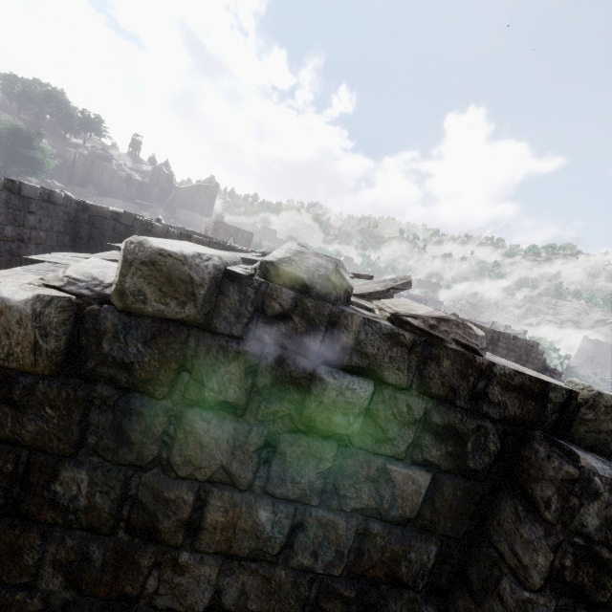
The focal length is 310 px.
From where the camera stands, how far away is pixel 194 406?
168 centimetres

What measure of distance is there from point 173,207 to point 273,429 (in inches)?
3374

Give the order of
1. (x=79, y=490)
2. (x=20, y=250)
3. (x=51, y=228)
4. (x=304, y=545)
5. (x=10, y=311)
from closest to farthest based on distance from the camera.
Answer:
1. (x=10, y=311)
2. (x=79, y=490)
3. (x=304, y=545)
4. (x=20, y=250)
5. (x=51, y=228)

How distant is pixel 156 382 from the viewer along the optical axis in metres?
1.64

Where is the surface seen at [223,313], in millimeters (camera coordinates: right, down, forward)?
(-433, 38, 1602)

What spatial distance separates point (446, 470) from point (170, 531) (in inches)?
66.3

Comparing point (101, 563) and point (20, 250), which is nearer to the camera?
point (101, 563)

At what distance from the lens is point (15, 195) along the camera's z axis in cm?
792

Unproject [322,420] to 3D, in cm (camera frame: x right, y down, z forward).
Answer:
(9, 64, 171)

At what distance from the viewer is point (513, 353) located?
23.0m

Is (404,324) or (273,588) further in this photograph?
(273,588)

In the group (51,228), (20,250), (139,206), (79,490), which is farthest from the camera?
(139,206)

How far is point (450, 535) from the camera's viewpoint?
77.0 inches

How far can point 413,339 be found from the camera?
5.67ft

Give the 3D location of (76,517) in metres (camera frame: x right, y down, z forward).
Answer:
(-1.30, 1.20, 1.73)

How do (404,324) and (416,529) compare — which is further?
(416,529)

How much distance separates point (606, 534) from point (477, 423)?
2.59ft

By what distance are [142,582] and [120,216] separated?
11.6 meters

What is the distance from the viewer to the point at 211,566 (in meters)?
1.85

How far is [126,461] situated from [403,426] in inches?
62.2

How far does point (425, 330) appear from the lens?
1726mm

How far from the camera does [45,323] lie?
1469mm

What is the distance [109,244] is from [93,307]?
966cm
